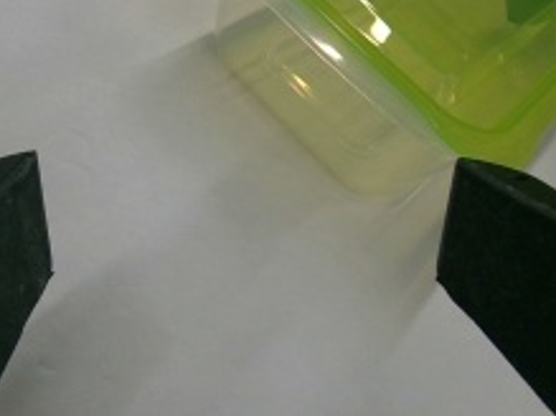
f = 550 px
Between pixel [544, 275] and pixel [211, 267], the one closer to the camera is pixel [544, 275].
The range from the camera to pixel [217, 260] is 6 inches.
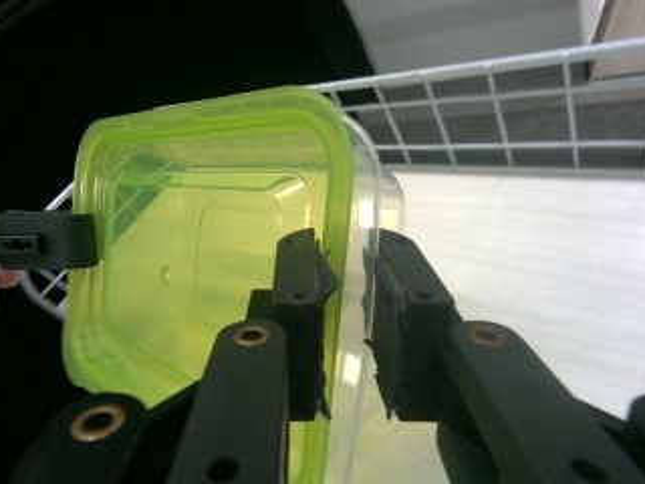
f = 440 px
Between pixel [115, 164] and pixel [15, 158], the one closer to the camera is pixel [115, 164].
The range from the camera to the container @ [202, 232] is 7 inches.
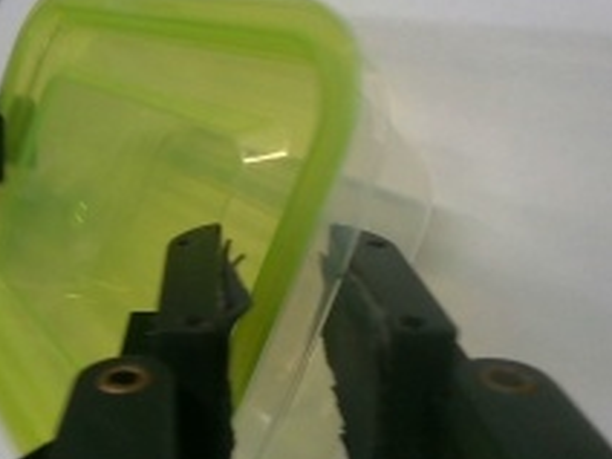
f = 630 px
Between the container @ [119, 145] and pixel [541, 142], the one closer to the camera is pixel [541, 142].
The range from the camera to pixel [134, 154] is 7 inches.
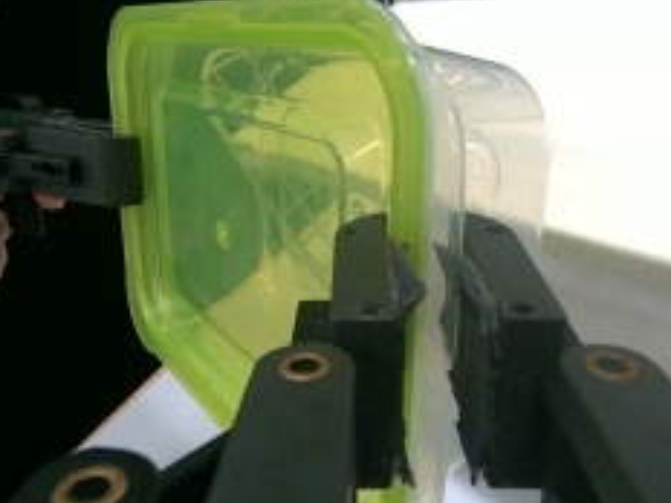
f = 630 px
Between the lid @ [247, 174] and pixel [591, 284], the one closer to the camera is the lid @ [247, 174].
The range from the camera to pixel [348, 380] is 3 inches.
